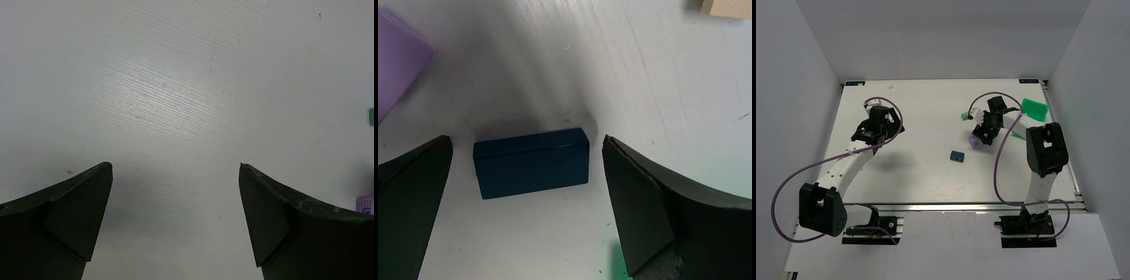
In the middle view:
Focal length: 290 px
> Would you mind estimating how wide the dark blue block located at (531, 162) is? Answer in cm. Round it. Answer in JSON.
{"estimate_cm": 3}
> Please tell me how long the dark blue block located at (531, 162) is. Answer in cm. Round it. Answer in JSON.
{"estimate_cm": 6}
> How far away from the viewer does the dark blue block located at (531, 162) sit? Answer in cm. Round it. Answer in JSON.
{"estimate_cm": 14}
